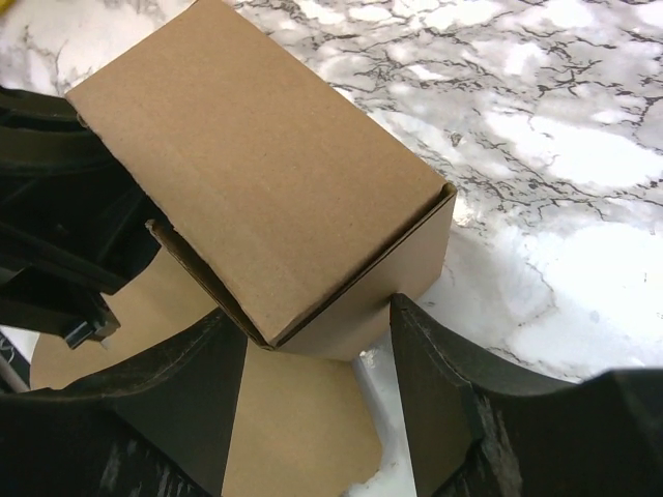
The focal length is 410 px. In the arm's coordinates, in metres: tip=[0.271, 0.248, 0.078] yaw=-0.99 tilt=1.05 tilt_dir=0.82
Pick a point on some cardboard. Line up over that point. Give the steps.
Cardboard: pixel (305, 439)
Spot straight below the gripper: (369, 303)
Error right in the picture ≈ -0.037 m
Error up in the picture ≈ -0.071 m
Picture right, in the arm's axes = (cos(yaw), sin(yaw)) = (cos(-0.99), sin(-0.99)) = (0.549, -0.836)
Picture up, in the arm's axes = (-sin(yaw), cos(yaw)) = (0.836, 0.549)
Move = error right × picture right + error up × picture up = -0.037 × (0.549, -0.836) + (-0.071) × (0.836, 0.549) = (-0.080, -0.008) m
New position = tip + move = (0.271, 0.248) + (-0.080, -0.008) = (0.191, 0.240) m
Distance to move = √((-0.080)² + (-0.008)²) = 0.080 m
Already lined up (within 0.02 m)? 0.080 ≥ 0.02, so no
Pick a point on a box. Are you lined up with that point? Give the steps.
Box: pixel (305, 214)
Spot straight below the gripper: (369, 303)
Error right in the picture ≈ 0.017 m, after correcting for the viewing angle (in raw pixels, the point is left of the landing spot)
Error up in the picture ≈ 0.022 m
Picture right, in the arm's axes = (cos(yaw), sin(yaw)) = (cos(-0.99), sin(-0.99)) = (0.549, -0.836)
Picture up, in the arm's axes = (-sin(yaw), cos(yaw)) = (0.836, 0.549)
Move = error right × picture right + error up × picture up = 0.017 × (0.549, -0.836) + 0.022 × (0.836, 0.549) = (0.028, -0.002) m
New position = tip + move = (0.271, 0.248) + (0.028, -0.002) = (0.299, 0.246) m
Distance to move = √(0.028² + (-0.002)²) = 0.028 m
Lined up (within 0.02 m)? 0.028 ≥ 0.02, so no
